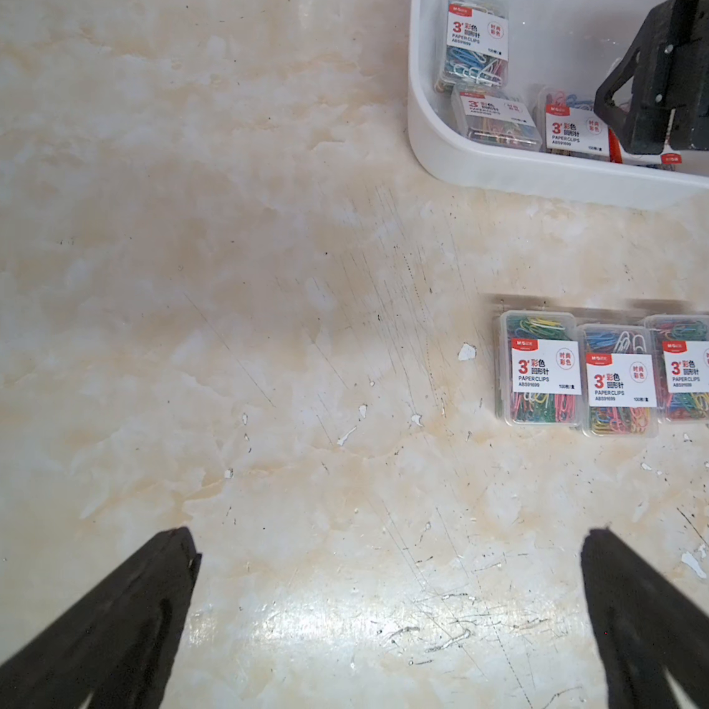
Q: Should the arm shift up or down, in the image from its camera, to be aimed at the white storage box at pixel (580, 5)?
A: up
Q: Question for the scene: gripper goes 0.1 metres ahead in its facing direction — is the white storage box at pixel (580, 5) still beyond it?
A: Yes.
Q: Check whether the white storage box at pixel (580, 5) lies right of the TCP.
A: Yes.
